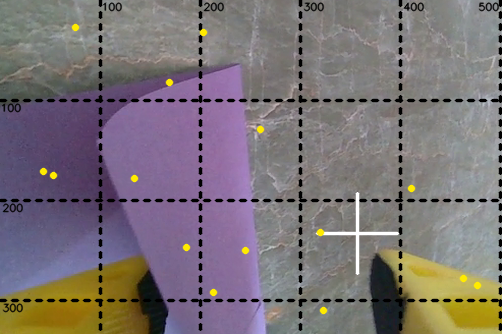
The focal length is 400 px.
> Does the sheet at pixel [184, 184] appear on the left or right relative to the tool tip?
Left.
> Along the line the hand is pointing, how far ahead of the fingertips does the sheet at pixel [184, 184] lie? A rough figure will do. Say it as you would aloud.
Three centimetres.
